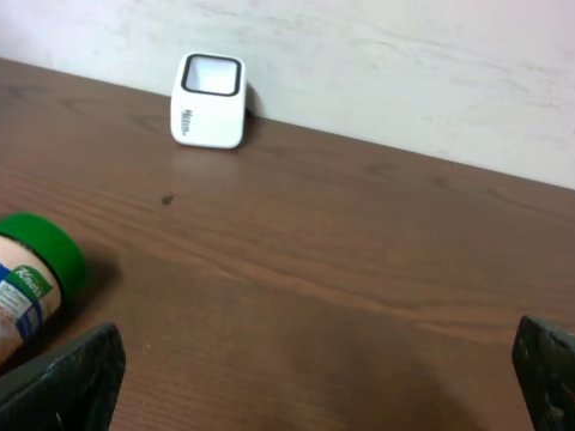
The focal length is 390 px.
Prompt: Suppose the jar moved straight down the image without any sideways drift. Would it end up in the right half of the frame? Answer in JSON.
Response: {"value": "no"}

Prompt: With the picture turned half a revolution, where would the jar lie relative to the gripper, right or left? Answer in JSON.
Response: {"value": "right"}

